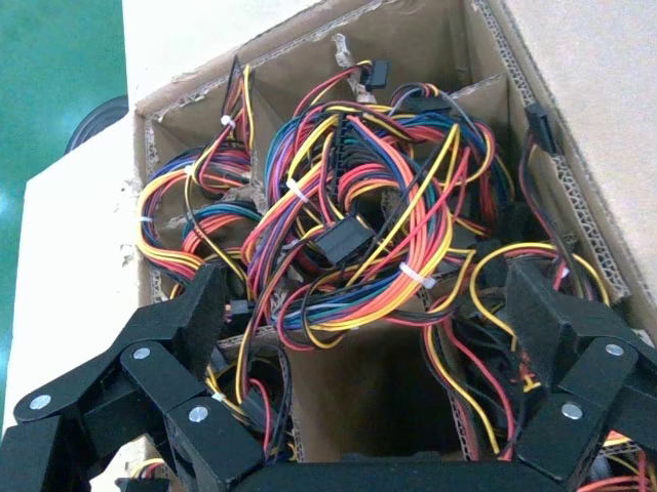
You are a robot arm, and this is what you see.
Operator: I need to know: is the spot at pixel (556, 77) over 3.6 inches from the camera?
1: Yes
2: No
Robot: 1: Yes
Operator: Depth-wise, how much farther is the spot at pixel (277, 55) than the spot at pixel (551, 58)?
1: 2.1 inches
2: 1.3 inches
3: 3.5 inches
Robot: 3: 3.5 inches
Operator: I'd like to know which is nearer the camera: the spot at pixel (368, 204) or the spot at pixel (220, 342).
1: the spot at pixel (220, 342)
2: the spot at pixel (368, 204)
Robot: 2: the spot at pixel (368, 204)
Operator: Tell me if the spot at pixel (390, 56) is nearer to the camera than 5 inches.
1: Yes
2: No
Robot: 2: No
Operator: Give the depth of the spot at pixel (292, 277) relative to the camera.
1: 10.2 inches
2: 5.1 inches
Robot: 1: 10.2 inches
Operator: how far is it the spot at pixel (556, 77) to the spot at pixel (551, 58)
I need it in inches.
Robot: 0.5 inches
